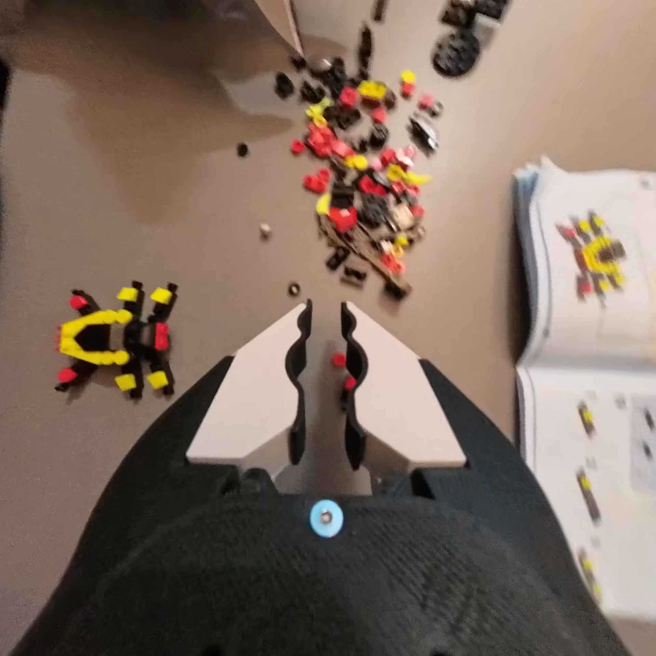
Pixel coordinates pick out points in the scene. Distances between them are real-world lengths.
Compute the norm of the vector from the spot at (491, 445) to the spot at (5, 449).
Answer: 10.8 inches
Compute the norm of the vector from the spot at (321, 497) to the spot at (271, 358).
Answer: 1.9 inches
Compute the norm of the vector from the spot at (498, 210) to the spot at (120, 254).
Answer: 10.0 inches
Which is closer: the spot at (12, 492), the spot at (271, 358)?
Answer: The spot at (271, 358)
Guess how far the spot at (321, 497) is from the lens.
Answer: 2.1 inches
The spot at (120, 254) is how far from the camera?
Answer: 7.4 inches
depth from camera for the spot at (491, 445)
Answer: 2.6 inches
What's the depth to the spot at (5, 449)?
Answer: 6.9 inches
